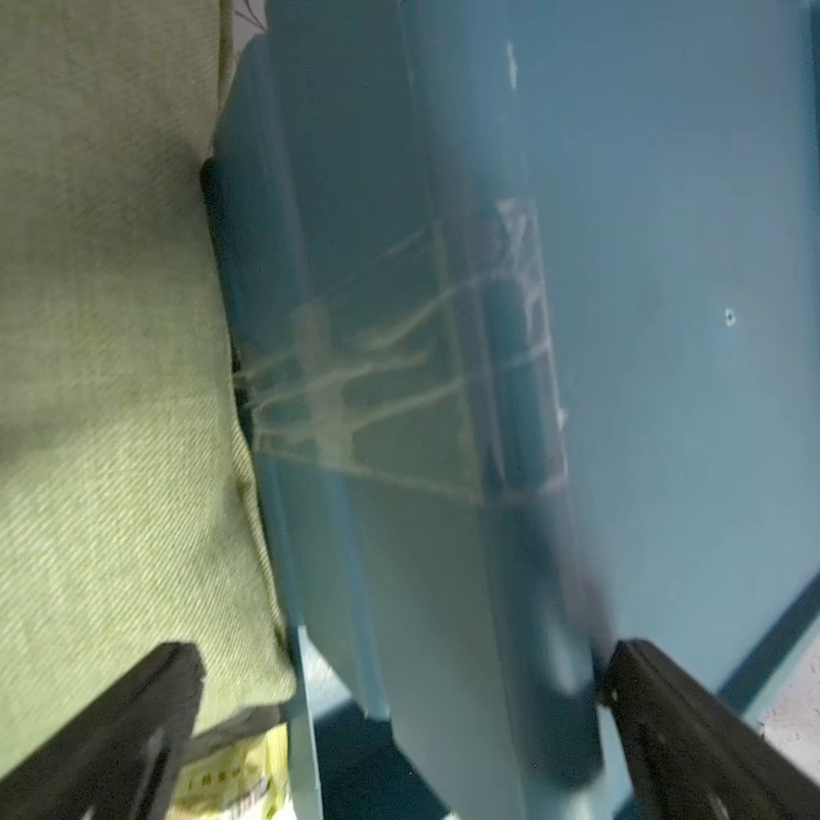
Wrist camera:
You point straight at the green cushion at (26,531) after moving 0.10m left and 0.00m up.
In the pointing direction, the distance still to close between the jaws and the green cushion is 0.03m.
